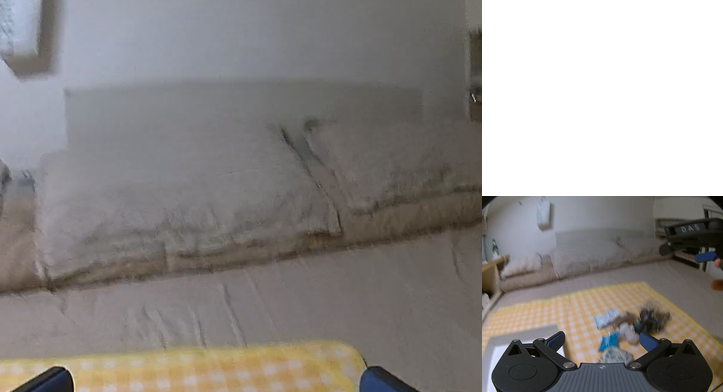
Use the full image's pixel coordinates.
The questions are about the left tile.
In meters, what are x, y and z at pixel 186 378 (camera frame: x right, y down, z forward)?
(-0.076, 0.256, 0.585)

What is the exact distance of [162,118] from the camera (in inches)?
49.85

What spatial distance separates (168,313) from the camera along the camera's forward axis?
77.7 cm

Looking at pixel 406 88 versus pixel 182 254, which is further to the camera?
pixel 406 88

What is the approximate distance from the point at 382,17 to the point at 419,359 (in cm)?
114.9

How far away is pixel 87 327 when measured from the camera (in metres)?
0.73

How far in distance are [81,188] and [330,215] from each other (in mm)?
593

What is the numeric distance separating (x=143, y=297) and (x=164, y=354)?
8.68 inches

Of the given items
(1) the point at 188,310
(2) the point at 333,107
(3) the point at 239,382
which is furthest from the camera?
(2) the point at 333,107

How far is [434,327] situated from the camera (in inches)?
27.21

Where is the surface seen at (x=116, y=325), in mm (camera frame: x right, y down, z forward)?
(-220, 224, 735)

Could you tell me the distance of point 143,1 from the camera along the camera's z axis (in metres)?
1.17

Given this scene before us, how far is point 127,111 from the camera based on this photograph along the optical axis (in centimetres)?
123.6

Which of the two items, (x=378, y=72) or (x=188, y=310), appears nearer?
(x=188, y=310)

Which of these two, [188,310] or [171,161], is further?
[171,161]

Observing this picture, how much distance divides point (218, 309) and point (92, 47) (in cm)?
83.4

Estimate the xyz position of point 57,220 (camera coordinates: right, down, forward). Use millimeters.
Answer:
(-406, 47, 924)

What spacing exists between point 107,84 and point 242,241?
24.14 inches

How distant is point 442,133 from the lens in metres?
1.26

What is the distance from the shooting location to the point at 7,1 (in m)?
0.98

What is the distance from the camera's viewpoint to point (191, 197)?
101.4 centimetres

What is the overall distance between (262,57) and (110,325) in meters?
0.91

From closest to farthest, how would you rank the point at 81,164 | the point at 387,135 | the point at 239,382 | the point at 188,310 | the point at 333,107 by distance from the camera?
the point at 239,382, the point at 188,310, the point at 81,164, the point at 387,135, the point at 333,107
